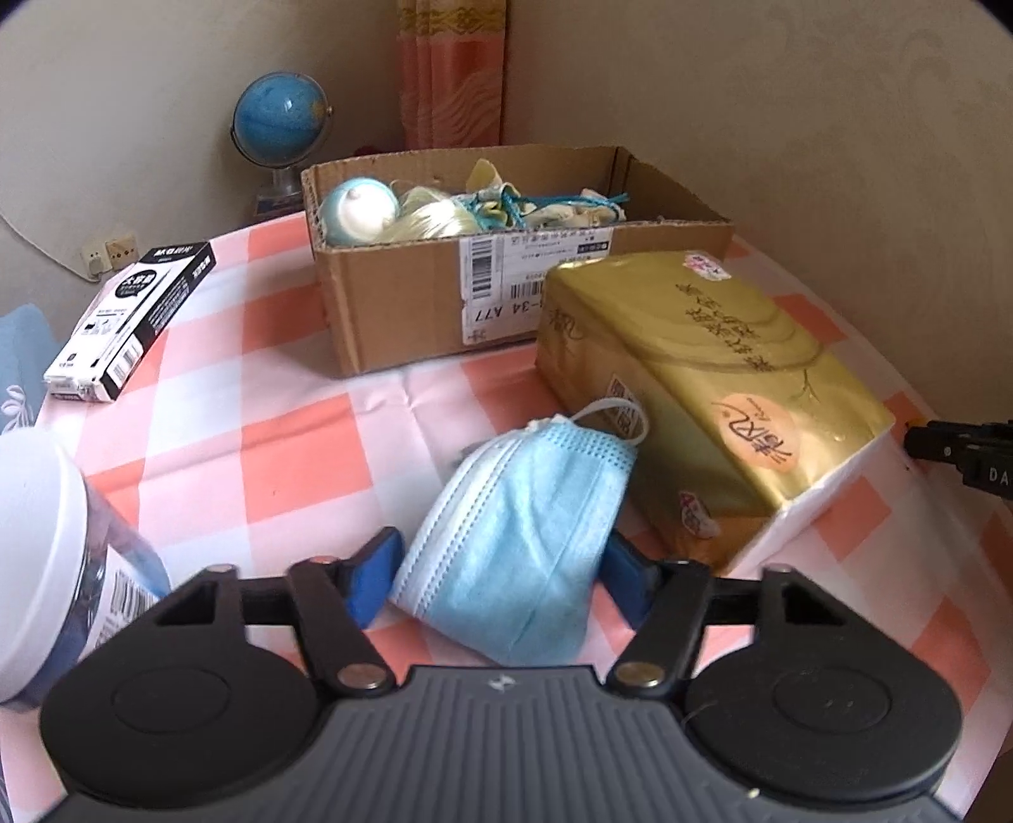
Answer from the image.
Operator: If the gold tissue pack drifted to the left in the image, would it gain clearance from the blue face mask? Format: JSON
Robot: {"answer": "no"}
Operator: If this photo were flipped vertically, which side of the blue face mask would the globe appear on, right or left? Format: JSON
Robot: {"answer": "left"}
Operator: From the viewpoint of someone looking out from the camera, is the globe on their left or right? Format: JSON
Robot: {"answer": "left"}
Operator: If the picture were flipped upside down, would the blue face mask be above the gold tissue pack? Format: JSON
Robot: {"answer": "yes"}
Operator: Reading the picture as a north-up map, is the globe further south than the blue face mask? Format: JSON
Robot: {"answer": "no"}
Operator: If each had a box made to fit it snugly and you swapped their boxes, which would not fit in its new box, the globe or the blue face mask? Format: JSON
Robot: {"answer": "the globe"}
